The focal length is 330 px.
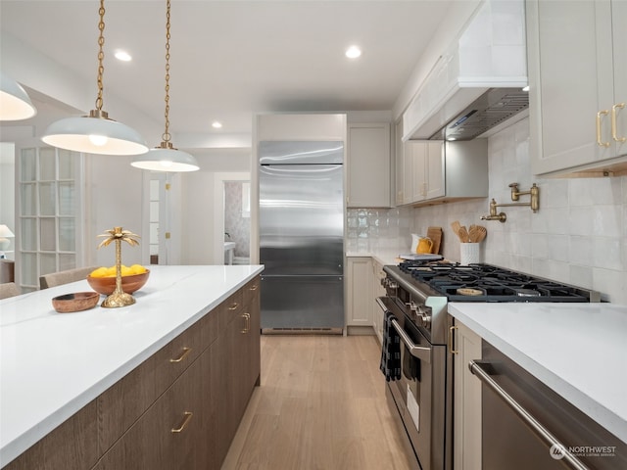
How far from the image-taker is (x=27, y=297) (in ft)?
4.70

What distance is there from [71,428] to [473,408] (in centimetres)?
113

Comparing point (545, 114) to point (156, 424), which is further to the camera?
point (545, 114)

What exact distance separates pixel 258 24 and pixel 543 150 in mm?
2091

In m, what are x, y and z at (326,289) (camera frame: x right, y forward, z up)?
(0.14, 3.59, -0.58)

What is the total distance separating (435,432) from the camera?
1.30 meters

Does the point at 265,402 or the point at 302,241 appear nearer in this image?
the point at 265,402

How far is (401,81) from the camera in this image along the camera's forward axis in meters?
3.28

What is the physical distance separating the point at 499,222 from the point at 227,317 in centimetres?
179

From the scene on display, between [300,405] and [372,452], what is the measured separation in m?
0.61

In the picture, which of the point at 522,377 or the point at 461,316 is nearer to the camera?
the point at 522,377

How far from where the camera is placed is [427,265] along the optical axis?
219 centimetres

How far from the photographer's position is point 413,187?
310cm

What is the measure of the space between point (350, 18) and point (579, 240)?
197cm

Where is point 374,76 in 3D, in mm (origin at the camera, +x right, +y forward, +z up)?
(582, 3174, 1504)

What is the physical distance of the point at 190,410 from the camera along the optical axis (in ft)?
3.76

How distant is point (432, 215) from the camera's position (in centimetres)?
337

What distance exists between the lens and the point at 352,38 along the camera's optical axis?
2.56 m

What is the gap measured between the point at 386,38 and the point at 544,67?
1621 millimetres

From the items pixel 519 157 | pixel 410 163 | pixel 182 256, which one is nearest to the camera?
pixel 519 157

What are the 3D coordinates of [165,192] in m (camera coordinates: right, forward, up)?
(-2.49, 5.60, 0.71)

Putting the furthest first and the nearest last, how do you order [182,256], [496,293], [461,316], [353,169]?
[182,256] → [353,169] → [496,293] → [461,316]

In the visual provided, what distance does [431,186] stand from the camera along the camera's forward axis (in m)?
2.64
